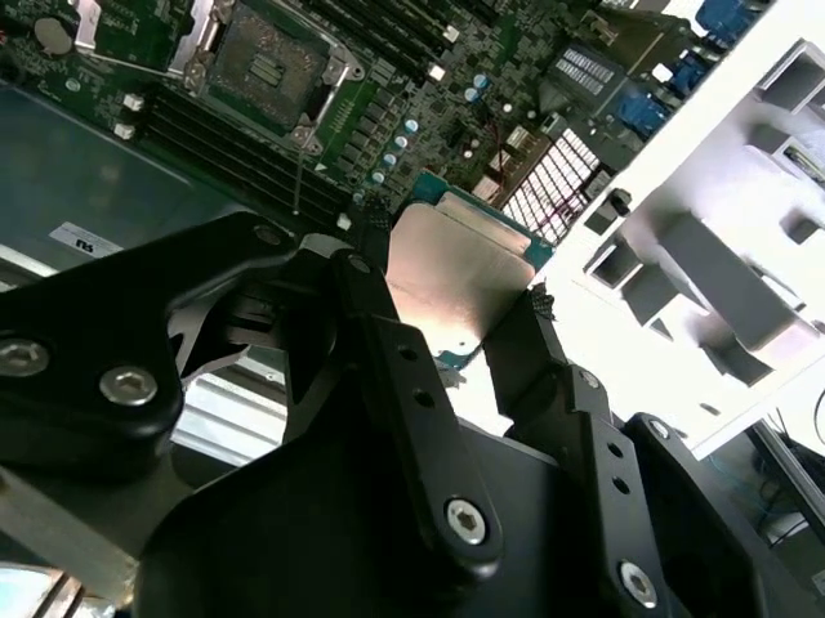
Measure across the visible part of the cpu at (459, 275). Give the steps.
Physical size ≈ 4.2 cm
Edge pixels: (391, 231), (510, 308)
Apparent size = √((510 − 391)² + (308 − 231)²) = 142 px
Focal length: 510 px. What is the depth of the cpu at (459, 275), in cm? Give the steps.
Distance = focal length × physical size / apparent size = 510 × 4.2 / 142 = 15.1 cm
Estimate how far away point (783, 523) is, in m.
2.030
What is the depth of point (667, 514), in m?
0.097
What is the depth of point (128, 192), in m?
0.313
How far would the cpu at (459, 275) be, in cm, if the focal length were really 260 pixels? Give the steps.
Distance = focal length × physical size / apparent size = 260 × 4.2 / 142 = 7.7 cm
